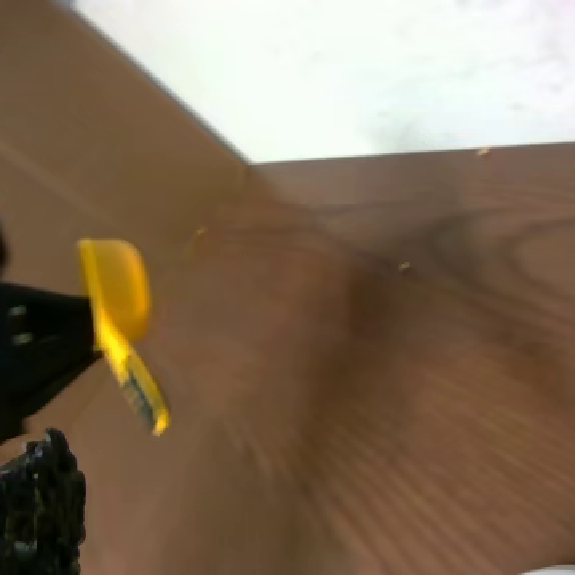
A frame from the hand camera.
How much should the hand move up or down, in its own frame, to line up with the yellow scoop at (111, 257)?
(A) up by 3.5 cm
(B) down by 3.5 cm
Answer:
(B)
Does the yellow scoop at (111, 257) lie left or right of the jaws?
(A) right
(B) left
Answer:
(B)
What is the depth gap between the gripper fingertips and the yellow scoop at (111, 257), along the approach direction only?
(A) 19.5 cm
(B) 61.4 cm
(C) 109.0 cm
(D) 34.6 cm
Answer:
(A)
